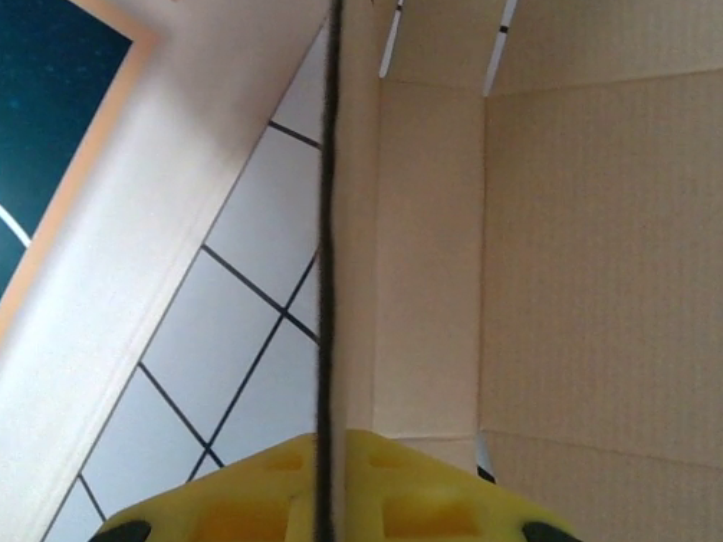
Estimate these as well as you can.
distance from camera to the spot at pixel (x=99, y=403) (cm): 40.4
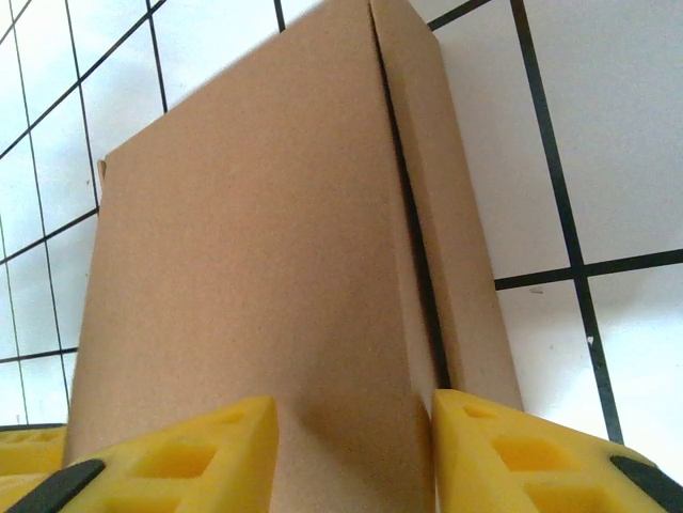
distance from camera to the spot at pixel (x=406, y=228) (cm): 9.8
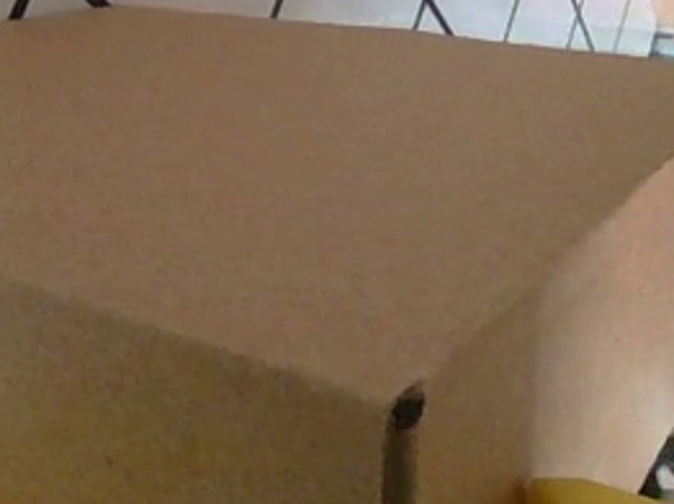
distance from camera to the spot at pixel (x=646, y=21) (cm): 77.4
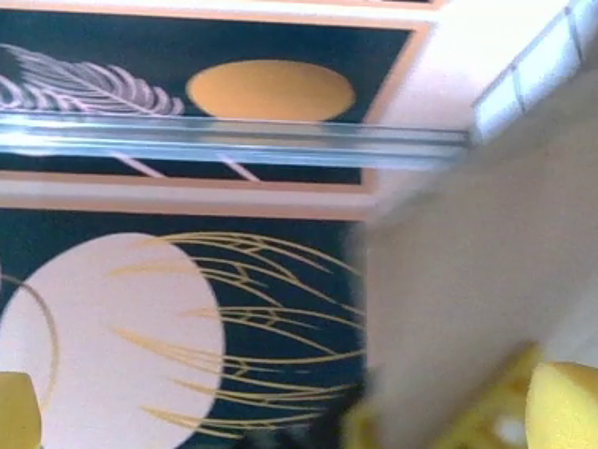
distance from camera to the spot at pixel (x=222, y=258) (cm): 73.5
